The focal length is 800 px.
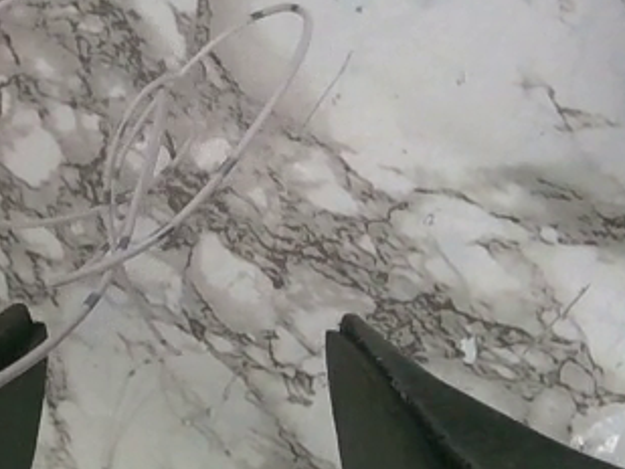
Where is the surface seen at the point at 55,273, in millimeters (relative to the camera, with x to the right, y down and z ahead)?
(-96, 15, 287)

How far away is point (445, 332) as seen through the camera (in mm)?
279

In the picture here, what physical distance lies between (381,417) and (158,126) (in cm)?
20.8

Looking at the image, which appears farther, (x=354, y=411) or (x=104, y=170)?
(x=104, y=170)

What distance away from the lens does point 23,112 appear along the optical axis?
0.29 meters

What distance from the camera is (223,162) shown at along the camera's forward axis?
0.29 meters

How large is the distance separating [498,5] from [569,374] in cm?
12.9

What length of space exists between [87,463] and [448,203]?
6.24 inches

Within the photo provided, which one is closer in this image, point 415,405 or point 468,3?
point 415,405

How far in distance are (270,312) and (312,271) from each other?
0.02 meters

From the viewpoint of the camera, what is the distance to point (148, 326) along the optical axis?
0.28 m

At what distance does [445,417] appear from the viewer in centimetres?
9.6

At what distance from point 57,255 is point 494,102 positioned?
0.545 feet

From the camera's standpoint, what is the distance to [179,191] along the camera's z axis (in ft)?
0.94

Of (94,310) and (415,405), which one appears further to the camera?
(94,310)

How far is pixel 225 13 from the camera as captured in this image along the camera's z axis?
0.29m

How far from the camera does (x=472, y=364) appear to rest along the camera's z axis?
0.909 ft

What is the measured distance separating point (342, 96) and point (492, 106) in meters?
0.05

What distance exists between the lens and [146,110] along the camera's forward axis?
29.0 centimetres

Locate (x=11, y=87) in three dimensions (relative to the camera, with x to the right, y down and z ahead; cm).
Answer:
(-11.6, -5.7, 29.3)

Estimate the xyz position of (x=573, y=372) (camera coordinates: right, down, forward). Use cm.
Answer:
(8.6, 4.6, 27.6)
